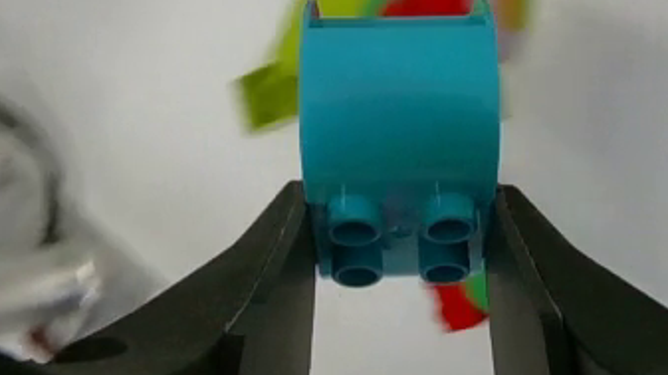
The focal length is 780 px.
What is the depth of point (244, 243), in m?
0.11
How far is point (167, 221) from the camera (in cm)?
49.3
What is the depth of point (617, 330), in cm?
7.8
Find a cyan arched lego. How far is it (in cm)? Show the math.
Position in the image: (395, 94)
Edges: (399, 18), (399, 274)
Apparent span = 274 - 18 = 256 px
True span ~ 4.5 cm
Depth = focal length * true span / apparent span = 780 * 4.5 / 256 = 13.7 cm
